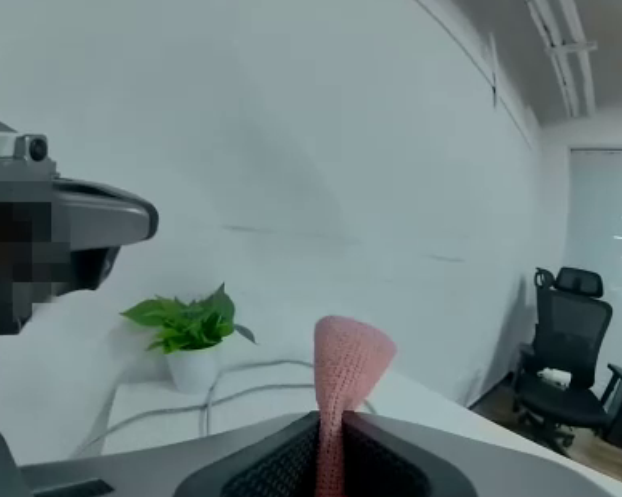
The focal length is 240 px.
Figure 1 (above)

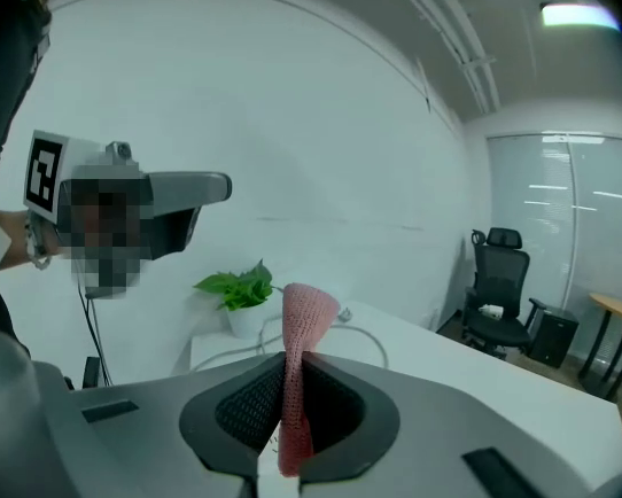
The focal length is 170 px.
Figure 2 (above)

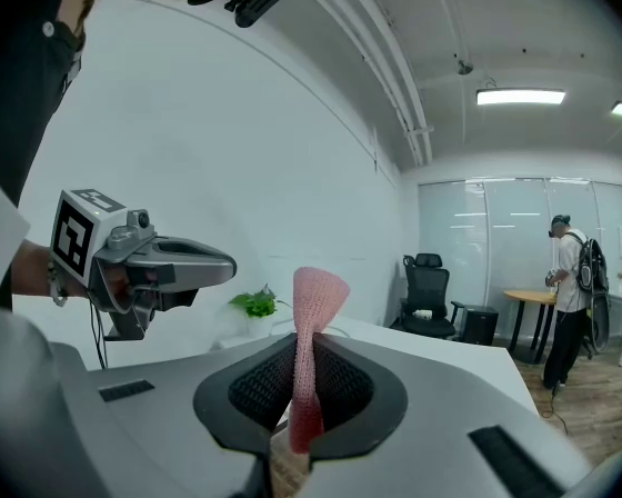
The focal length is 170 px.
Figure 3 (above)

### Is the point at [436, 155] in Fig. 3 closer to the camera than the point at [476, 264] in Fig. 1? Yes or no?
No.

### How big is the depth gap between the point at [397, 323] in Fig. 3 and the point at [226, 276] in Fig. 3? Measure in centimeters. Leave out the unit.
221.9

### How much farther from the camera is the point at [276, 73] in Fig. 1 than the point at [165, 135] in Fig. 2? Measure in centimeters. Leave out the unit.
20.1

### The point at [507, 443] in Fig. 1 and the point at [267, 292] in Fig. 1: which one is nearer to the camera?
point at [507, 443] in Fig. 1

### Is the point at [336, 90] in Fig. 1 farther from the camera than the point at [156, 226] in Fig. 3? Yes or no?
Yes.

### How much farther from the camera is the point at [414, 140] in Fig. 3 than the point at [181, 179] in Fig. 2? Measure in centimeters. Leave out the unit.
171.6

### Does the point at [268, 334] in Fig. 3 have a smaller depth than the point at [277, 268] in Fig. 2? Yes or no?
No.

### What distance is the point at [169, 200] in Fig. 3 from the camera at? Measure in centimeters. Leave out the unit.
42.5

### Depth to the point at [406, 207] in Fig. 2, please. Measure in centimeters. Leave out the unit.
89.2

